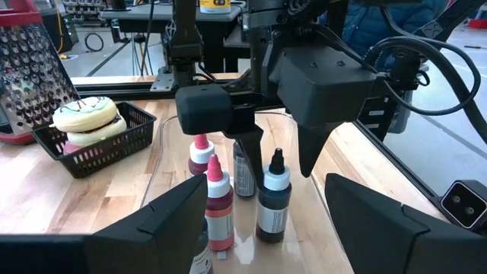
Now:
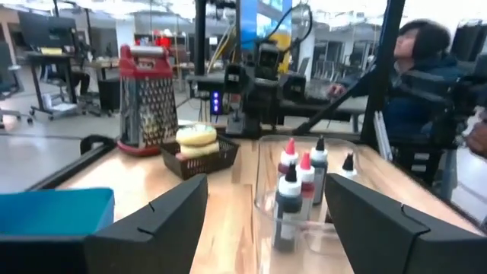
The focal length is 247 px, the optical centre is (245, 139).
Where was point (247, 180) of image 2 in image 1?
[168, 165]
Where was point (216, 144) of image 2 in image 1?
[118, 122]
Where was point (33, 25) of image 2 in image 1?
out of view
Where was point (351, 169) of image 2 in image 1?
[281, 172]
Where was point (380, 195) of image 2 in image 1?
on the gripper
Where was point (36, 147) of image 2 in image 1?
out of view
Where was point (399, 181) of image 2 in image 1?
[353, 143]
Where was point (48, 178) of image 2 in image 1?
out of view
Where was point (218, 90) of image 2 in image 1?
[147, 29]
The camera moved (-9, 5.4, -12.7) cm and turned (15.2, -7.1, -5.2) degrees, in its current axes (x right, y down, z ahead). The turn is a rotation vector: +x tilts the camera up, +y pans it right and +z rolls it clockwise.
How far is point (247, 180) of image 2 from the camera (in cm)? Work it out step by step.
In image 1: (168, 165)
Lens distortion: small
Without the rotation = (168, 165) rotated by (-15.2, 7.1, 5.2) degrees = (192, 227)
Parallax in x = 192 - 247 = -55 px
Pixels from centre = 192 - 245 = -53 px
Depth = (focal length · move right - pixels from centre · move ahead) / parallax = (247 · (-9) - (-53) · (-12.7)) / (-55) = (-2223 - 673.1) / (-55) = -2896.1 / (-55) = 52.7 cm
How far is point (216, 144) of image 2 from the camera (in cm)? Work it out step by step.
In image 1: (118, 122)
Lens distortion: small
Without the rotation = (118, 122) rotated by (-15.2, 7.1, 5.2) degrees = (153, 178)
Parallax in x = 153 - 216 = -63 px
Pixels from centre = 153 - 245 = -92 px
Depth = (focal length · move right - pixels from centre · move ahead) / parallax = (247 · (-9) - (-92) · (-12.7)) / (-63) = (-2223 - 1168.4) / (-63) = -3391.4 / (-63) = 53.8 cm
